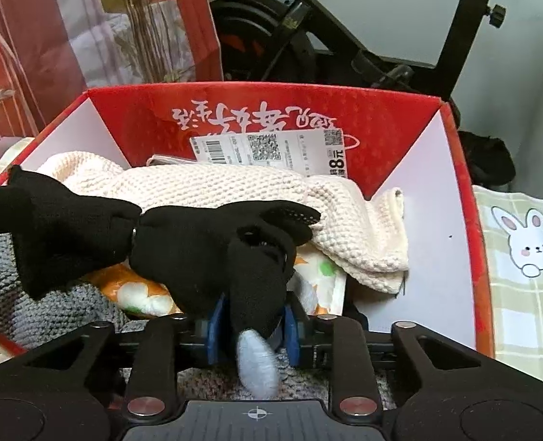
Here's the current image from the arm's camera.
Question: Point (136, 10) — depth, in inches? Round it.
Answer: 25

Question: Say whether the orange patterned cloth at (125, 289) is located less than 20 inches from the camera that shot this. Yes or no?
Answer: Yes

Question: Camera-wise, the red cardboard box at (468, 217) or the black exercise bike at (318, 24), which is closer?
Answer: red cardboard box

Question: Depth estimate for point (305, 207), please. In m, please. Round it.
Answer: 0.19

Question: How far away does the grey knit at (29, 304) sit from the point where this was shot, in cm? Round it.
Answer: 16

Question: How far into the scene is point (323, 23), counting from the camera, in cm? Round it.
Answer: 81

